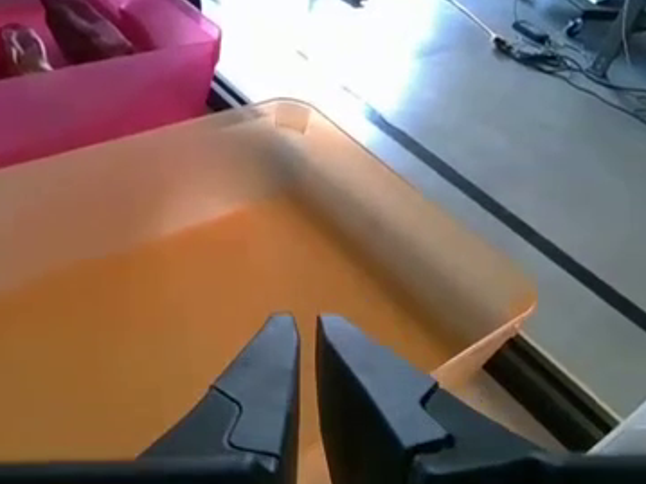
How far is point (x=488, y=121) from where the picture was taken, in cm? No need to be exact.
Roughly 235 centimeters
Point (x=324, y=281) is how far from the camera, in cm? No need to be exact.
Roughly 34 centimeters
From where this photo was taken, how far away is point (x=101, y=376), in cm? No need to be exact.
Roughly 26 centimeters
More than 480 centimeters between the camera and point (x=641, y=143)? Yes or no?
No
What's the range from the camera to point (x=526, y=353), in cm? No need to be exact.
Roughly 31 centimeters
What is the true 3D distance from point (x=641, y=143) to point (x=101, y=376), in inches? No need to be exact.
Roughly 103 inches
